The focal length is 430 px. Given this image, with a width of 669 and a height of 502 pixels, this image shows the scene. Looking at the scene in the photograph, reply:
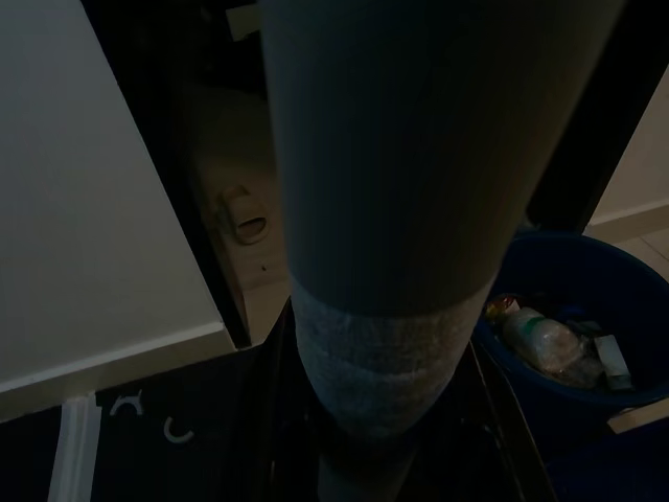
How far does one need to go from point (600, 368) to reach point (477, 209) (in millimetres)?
654

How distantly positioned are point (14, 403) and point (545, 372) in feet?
2.948

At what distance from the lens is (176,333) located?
0.776m

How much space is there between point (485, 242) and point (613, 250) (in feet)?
2.263

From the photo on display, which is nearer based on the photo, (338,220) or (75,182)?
(338,220)

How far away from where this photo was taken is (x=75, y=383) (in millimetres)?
772

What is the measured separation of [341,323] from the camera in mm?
56

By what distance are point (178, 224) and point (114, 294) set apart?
175 millimetres

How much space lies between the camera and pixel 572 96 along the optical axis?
4.6 cm

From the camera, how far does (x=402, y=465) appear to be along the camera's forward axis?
0.078m

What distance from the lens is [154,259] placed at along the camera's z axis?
25.28 inches

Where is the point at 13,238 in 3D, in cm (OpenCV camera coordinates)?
(-43.0, -1.6, 54.9)

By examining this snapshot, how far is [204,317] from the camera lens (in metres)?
0.770

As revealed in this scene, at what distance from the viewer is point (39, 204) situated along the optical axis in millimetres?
527

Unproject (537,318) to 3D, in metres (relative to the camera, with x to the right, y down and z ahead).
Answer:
(0.288, 0.098, 0.607)

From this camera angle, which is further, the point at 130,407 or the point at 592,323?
the point at 130,407

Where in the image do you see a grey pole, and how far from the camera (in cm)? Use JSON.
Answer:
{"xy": [397, 208], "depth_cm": 4.9}

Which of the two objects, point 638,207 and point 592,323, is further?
point 638,207
